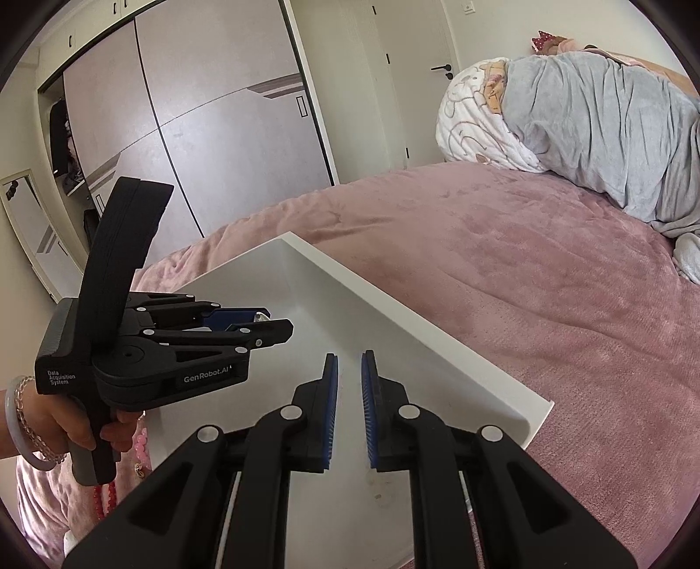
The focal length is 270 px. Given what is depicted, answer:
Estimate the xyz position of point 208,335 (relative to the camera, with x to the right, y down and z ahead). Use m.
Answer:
(-0.082, 0.025, 0.138)

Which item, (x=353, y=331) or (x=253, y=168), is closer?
(x=353, y=331)

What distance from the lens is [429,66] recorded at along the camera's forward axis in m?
1.36

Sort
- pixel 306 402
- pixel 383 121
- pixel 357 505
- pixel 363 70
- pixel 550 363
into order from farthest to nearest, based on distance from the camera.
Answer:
1. pixel 383 121
2. pixel 363 70
3. pixel 550 363
4. pixel 357 505
5. pixel 306 402

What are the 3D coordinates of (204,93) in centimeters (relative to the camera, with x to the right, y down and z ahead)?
(-84.4, -114.0, 107.0)

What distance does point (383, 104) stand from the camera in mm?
1991

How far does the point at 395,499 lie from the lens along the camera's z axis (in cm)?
14.8

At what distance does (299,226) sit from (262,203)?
1.26 meters

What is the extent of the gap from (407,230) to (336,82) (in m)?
2.12

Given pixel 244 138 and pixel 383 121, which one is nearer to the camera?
pixel 244 138

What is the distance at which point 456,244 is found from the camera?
0.38m

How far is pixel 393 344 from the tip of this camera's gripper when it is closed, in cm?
5.2

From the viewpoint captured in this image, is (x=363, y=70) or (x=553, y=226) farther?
(x=363, y=70)

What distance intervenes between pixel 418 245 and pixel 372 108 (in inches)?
87.90

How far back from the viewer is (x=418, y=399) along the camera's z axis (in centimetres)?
17.6

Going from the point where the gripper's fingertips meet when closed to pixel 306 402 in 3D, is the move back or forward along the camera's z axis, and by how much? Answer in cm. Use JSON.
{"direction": "back", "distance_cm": 4.2}

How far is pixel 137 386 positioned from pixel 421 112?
92.02 inches

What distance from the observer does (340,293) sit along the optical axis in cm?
21.2

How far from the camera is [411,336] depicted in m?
0.15

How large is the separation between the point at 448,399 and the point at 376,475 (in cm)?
8.6

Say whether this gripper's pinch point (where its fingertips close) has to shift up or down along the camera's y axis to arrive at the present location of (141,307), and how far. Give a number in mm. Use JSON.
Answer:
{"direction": "up", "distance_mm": 25}

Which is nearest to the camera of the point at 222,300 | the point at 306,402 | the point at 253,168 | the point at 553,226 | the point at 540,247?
the point at 306,402

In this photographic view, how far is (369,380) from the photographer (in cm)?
9.9

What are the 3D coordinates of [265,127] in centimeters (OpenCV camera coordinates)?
(-50.3, -97.2, 133.2)

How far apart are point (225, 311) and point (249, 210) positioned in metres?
1.55

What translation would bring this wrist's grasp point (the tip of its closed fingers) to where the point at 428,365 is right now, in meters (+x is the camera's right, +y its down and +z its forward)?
(0.044, 0.006, 0.017)

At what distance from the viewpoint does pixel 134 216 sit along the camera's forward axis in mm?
80
